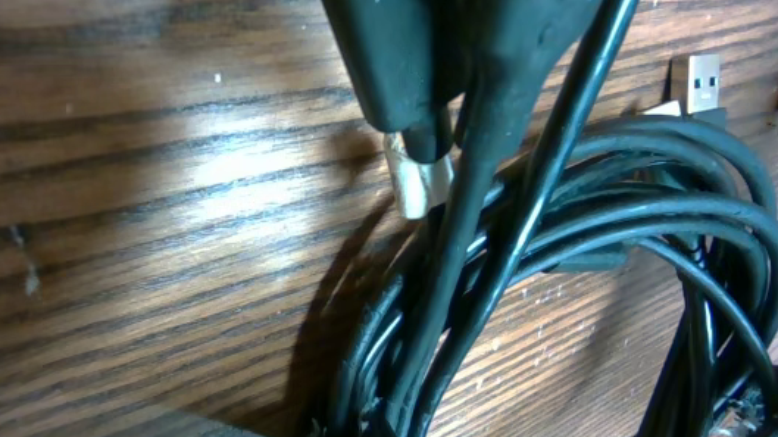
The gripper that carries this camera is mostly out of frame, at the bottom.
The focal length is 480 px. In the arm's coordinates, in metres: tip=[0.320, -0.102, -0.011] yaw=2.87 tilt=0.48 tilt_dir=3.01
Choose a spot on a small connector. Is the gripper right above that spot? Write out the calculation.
Small connector: at (696, 68)
Spot straight below the gripper: (334, 414)
Gap right in the image ≈ 0.096 m
Gap up in the image ≈ 0.068 m
Image right, in the arm's axes = (cos(yaw), sin(yaw)) = (cos(2.87), sin(2.87)) = (-0.963, 0.268)
Image up, in the arm's axes = (-sin(yaw), cos(yaw)) = (-0.268, -0.963)
Move = gap right × image right + gap up × image up = 0.096 × (-0.963, 0.268) + 0.068 × (-0.268, -0.963) = (-0.111, -0.040) m
New position = tip + move = (0.320, -0.102) + (-0.111, -0.040) = (0.209, -0.142) m
Distance to move = √((-0.111)² + (-0.040)²) = 0.118 m
Lined up (within 0.02 m)? 0.118 ≥ 0.02, so no
